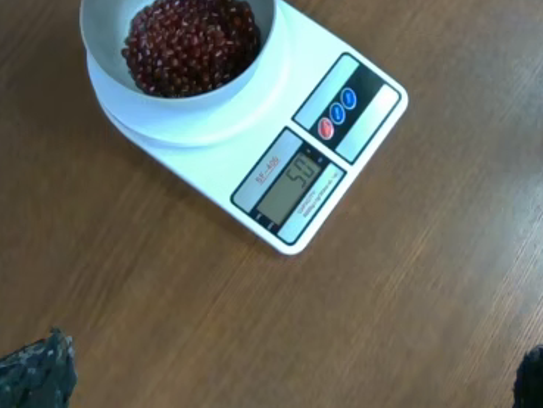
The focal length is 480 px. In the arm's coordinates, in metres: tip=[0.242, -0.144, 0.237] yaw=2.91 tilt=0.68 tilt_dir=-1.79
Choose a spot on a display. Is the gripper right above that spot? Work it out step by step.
Display: at (302, 171)
Where the gripper would land: (303, 327)
Offset right in the image ≈ -0.002 m
Offset up in the image ≈ 0.108 m
Image right, in the arm's axes = (cos(yaw), sin(yaw)) = (cos(2.91), sin(2.91)) = (-0.973, 0.230)
Image up, in the arm's axes = (-sin(yaw), cos(yaw)) = (-0.230, -0.973)
Move = offset right × image right + offset up × image up = -0.002 × (-0.973, 0.230) + 0.108 × (-0.230, -0.973) = (-0.023, -0.106) m
New position = tip + move = (0.242, -0.144) + (-0.023, -0.106) = (0.219, -0.250) m
Length of the move = √((-0.023)² + (-0.106)²) = 0.108 m
Lined up (within 0.02 m)? 0.108 ≥ 0.02, so no
